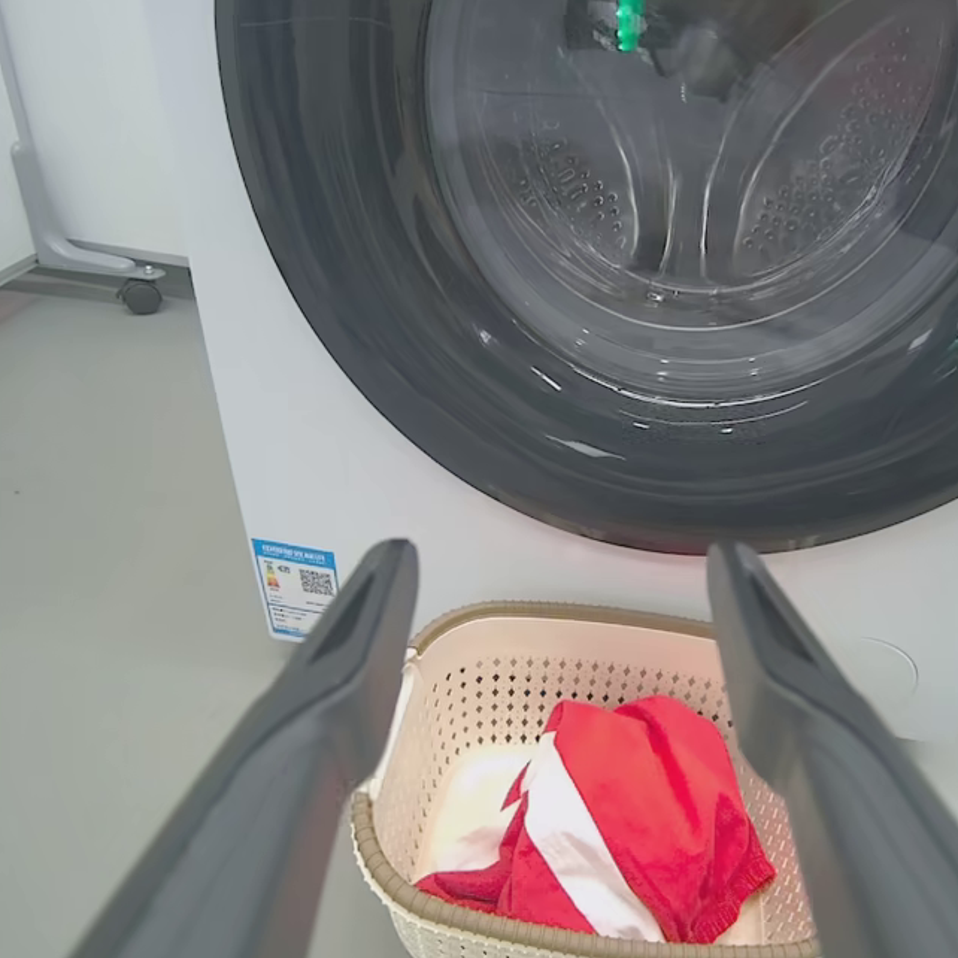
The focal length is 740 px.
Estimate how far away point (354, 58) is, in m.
0.35
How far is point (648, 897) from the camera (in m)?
0.39
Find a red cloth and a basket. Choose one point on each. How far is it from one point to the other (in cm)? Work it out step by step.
Red cloth: pixel (630, 861), depth ≈ 39.3 cm
Basket: pixel (511, 655), depth ≈ 52.2 cm
Offset across the image ≈ 10.4 cm
Depth offset = 52.2 − 39.3 = 12.9 cm
Total distance = √(offset across the image² + depth offset²) = √(10.4² + 12.9²) = 16.6 cm
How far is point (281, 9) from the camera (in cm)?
32.6
